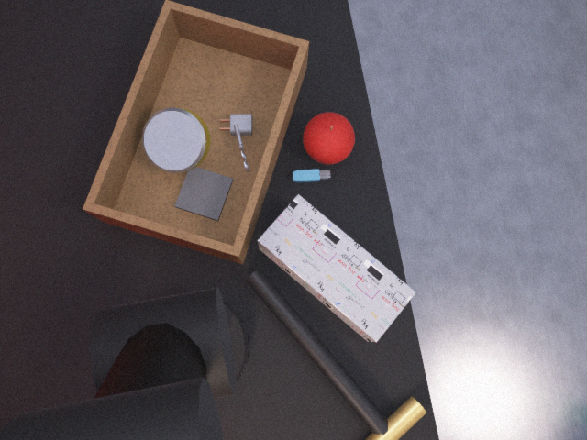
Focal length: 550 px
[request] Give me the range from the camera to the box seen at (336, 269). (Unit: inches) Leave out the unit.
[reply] 26.5
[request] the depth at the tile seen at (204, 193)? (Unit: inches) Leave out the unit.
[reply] 29.6
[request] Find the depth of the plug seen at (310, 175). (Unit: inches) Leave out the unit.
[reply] 29.9
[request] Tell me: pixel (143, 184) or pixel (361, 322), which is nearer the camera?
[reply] pixel (361, 322)
